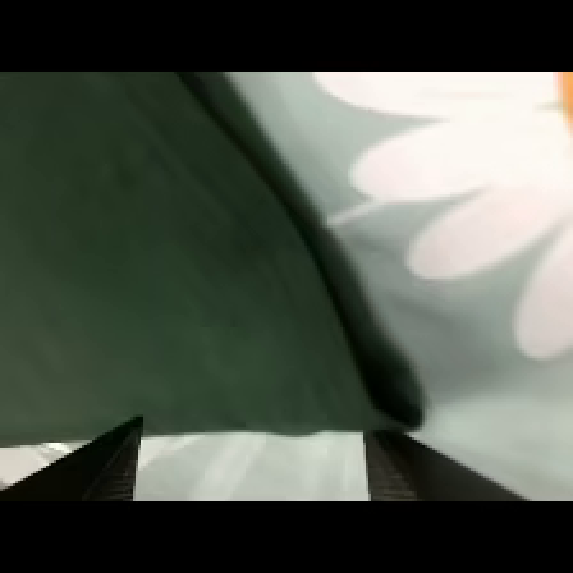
1. does the surface at (369, 280) sit further than 0.07 m away from the lens
Yes
2. Estimate the distance between the camera and the surface at (420, 338). Give it in m.
0.159 m
3. is the surface at (379, 374) more distant from the lens than the surface at (272, 162)
Yes
4. Need depth of the surface at (431, 228) from the camera. Give it in m.
0.135 m
